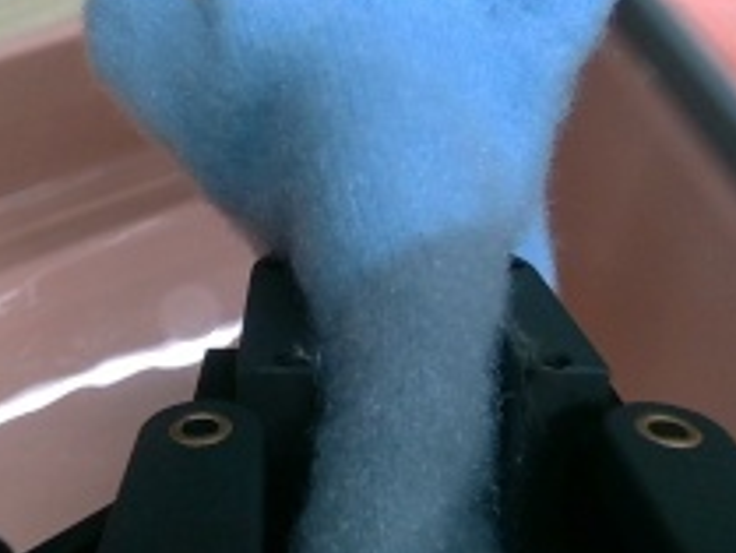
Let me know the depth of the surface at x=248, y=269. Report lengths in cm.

The surface at x=248, y=269 sits about 20.6 cm away.

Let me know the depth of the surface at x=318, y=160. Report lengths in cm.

The surface at x=318, y=160 sits about 9.1 cm away.

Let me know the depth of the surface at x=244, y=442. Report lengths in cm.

The surface at x=244, y=442 sits about 7.0 cm away.

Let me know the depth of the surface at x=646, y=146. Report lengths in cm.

The surface at x=646, y=146 sits about 15.9 cm away.

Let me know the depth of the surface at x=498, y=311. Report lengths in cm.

The surface at x=498, y=311 sits about 8.7 cm away.

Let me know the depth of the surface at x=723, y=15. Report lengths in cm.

The surface at x=723, y=15 sits about 20.8 cm away.

